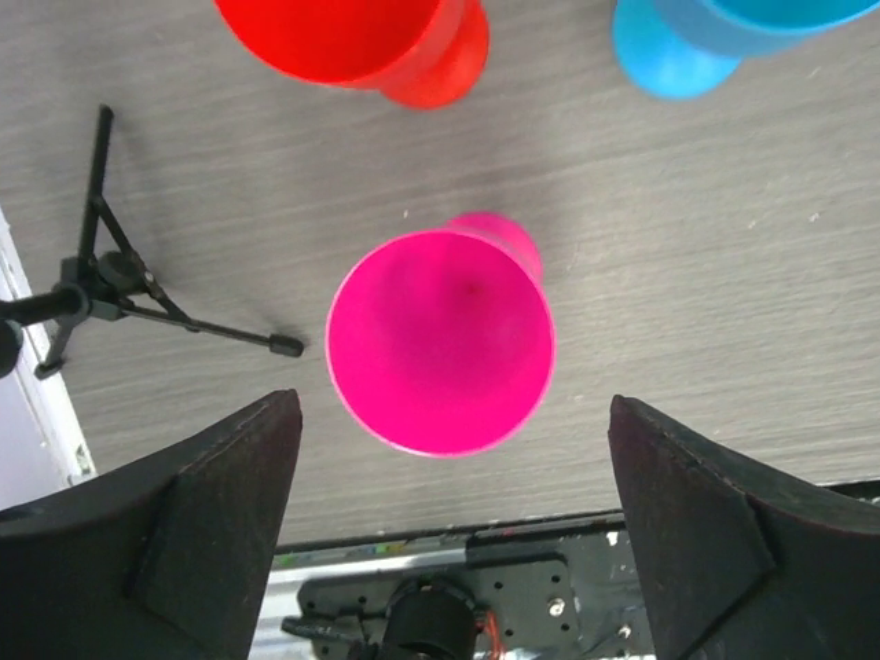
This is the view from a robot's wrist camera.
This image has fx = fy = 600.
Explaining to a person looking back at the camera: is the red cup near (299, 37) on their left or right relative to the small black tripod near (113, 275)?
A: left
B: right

A

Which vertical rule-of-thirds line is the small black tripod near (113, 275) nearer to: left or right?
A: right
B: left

B

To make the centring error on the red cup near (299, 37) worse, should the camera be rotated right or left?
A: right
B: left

A

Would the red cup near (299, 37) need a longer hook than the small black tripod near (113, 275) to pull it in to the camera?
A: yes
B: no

B

